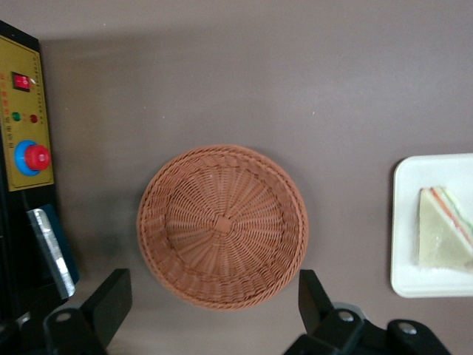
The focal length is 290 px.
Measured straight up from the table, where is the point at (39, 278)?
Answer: 9.4 centimeters.
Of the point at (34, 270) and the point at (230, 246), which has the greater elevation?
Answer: The point at (34, 270).
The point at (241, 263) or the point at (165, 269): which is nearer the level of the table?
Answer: The point at (241, 263).
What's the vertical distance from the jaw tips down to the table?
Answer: 36.8 centimeters.
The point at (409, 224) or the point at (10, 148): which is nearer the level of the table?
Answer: The point at (409, 224).
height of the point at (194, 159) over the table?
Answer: 4.5 centimeters.
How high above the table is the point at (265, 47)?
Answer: 0.0 centimeters.
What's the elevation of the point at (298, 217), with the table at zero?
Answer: 5.6 centimeters.
